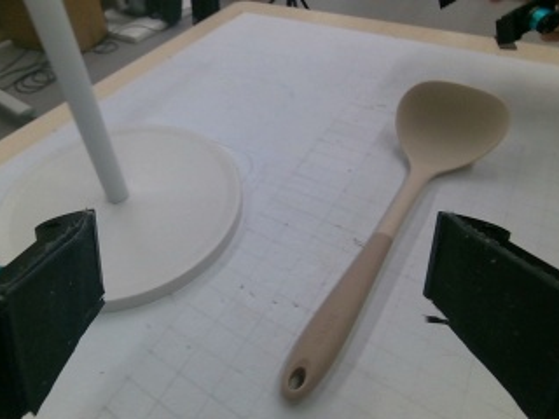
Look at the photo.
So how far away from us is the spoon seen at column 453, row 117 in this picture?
It's about 33.7 cm away.

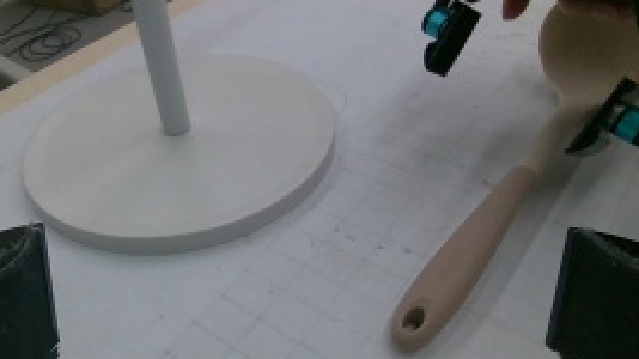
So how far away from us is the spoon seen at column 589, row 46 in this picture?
It's about 32.8 cm away.

